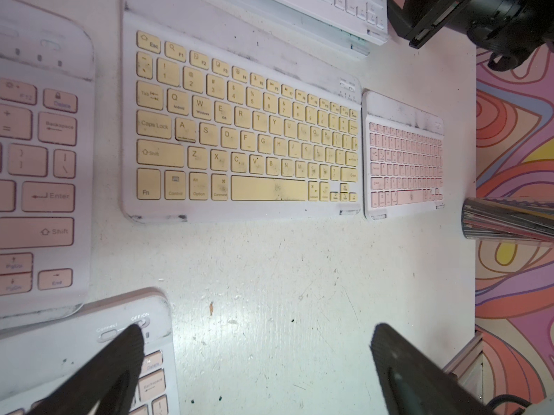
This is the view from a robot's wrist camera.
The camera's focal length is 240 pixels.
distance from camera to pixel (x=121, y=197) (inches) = 5.4
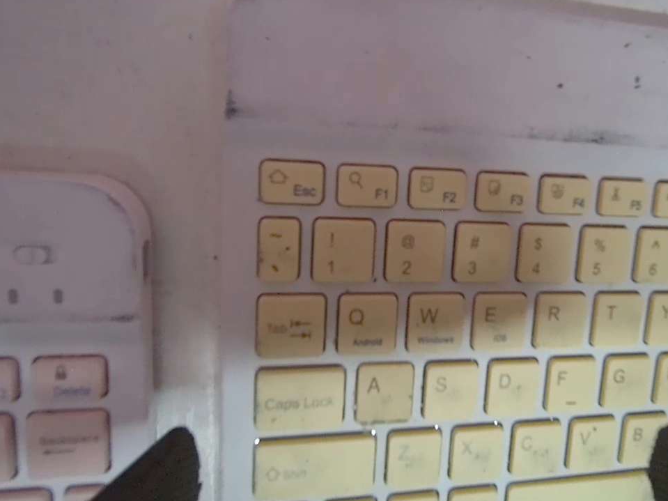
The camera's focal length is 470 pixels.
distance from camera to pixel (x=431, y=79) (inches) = 4.1
